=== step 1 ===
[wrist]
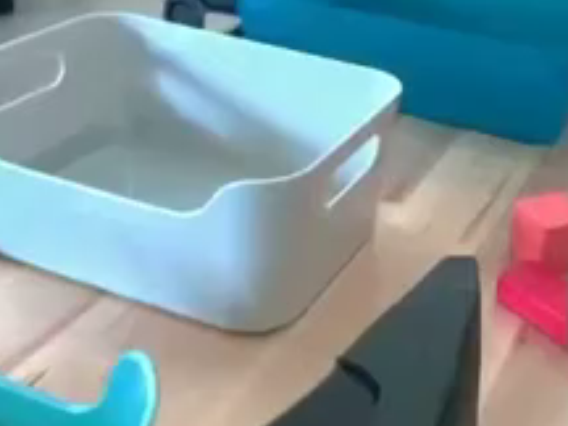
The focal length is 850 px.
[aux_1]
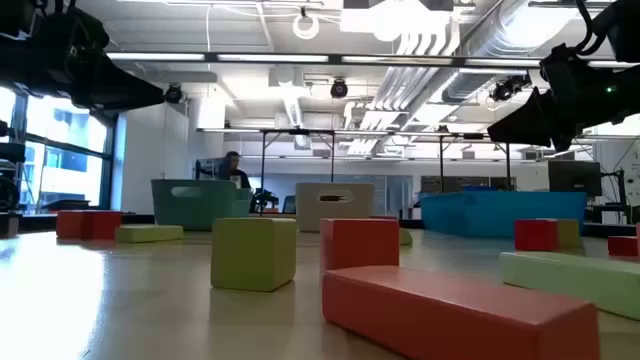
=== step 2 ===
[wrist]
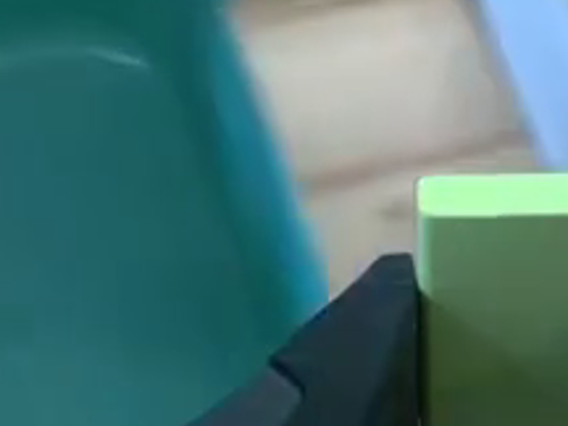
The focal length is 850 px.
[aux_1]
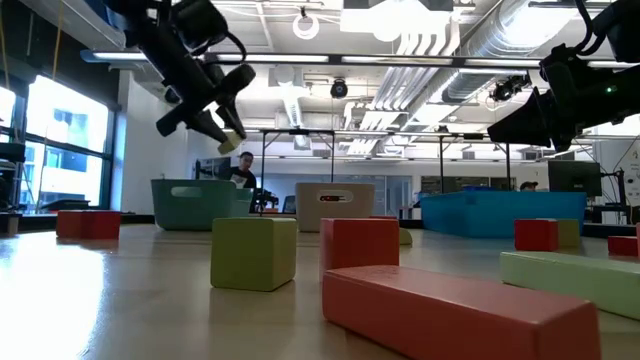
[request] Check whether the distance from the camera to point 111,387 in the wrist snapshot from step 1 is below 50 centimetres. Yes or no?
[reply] yes
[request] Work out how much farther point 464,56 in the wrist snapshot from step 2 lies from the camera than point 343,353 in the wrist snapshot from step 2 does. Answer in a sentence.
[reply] The camera's distance to point 464,56 in the wrist snapshot from step 2 is greater than its distance to point 343,353 in the wrist snapshot from step 2 by 21.8 centimetres.
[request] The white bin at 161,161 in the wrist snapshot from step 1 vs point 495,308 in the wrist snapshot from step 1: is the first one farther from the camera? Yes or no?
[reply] yes
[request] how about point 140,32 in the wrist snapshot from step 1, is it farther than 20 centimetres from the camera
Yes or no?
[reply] yes
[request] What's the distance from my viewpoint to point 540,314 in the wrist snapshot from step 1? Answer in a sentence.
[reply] Point 540,314 in the wrist snapshot from step 1 is at a depth of 37.8 centimetres.
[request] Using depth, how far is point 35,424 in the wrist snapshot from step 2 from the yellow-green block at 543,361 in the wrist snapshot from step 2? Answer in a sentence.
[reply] A straight line from point 35,424 in the wrist snapshot from step 2 to the yellow-green block at 543,361 in the wrist snapshot from step 2 would be 17.3 centimetres long.
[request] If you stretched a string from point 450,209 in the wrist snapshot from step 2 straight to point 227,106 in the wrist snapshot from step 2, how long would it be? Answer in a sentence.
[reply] The distance separating point 450,209 in the wrist snapshot from step 2 and point 227,106 in the wrist snapshot from step 2 is roughly 15.8 centimetres.
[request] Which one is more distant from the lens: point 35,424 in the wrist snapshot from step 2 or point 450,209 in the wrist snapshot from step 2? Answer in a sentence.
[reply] Comparing how far point 35,424 in the wrist snapshot from step 2 and point 450,209 in the wrist snapshot from step 2 are from the camera, the farther is point 35,424 in the wrist snapshot from step 2.
